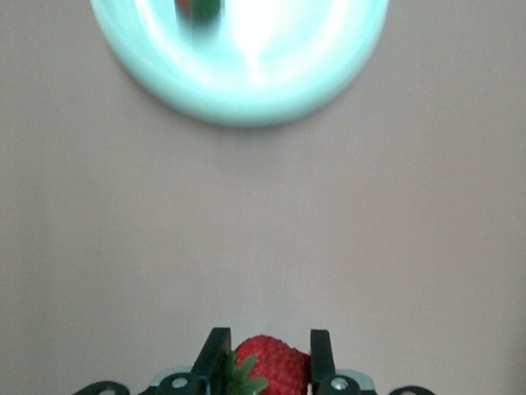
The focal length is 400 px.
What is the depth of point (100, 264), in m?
0.29
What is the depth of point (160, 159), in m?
0.29
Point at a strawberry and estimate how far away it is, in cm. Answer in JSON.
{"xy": [267, 371], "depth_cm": 13.0}
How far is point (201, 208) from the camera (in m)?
0.30
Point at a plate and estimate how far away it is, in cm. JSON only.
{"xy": [295, 31], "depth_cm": 28.6}
